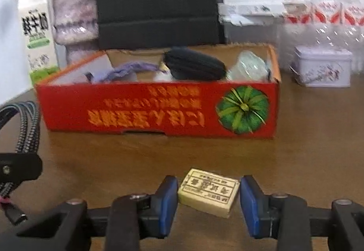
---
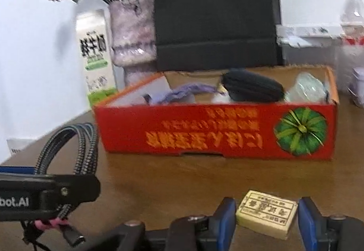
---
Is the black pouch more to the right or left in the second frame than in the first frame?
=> right
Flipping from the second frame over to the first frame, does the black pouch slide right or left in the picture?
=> left
